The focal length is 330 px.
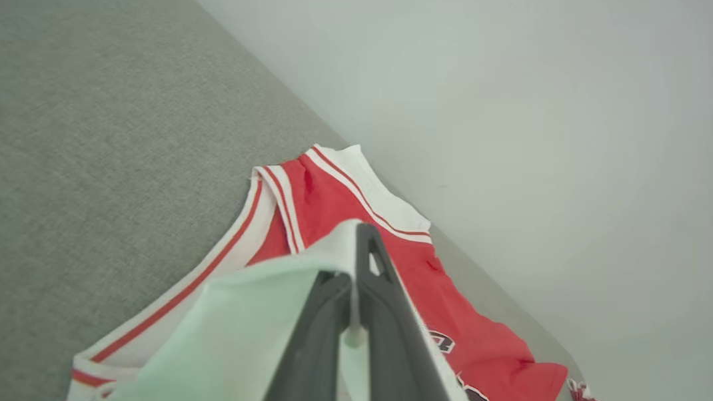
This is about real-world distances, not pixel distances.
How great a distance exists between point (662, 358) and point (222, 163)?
1157mm

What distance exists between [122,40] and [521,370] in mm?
502

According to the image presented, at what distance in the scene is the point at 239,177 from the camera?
0.767 ft

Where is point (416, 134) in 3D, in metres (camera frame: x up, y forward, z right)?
(0.111, 0.556, 0.101)

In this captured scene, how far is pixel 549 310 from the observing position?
75.2 centimetres

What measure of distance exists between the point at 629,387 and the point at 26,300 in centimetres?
129.3

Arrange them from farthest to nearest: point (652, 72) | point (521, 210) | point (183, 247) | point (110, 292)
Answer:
point (521, 210) → point (652, 72) → point (183, 247) → point (110, 292)

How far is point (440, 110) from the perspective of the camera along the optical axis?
0.531 metres

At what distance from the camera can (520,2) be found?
43.9cm

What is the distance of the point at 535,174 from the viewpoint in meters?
0.572

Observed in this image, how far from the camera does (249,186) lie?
0.236m

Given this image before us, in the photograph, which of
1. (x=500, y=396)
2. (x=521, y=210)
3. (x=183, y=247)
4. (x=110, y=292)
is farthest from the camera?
(x=521, y=210)

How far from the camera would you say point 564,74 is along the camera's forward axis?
479 mm

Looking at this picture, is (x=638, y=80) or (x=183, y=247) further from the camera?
(x=638, y=80)

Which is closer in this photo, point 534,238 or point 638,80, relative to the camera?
point 638,80

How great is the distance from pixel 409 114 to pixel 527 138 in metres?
0.198

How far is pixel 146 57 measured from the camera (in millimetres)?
238

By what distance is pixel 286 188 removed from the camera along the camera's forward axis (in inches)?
9.51

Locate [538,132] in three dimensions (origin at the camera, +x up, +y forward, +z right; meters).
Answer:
(0.111, 0.532, 0.295)

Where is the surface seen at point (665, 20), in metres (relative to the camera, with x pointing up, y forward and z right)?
(0.240, 0.424, 0.408)

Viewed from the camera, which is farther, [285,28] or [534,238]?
[534,238]

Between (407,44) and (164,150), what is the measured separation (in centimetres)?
39.3
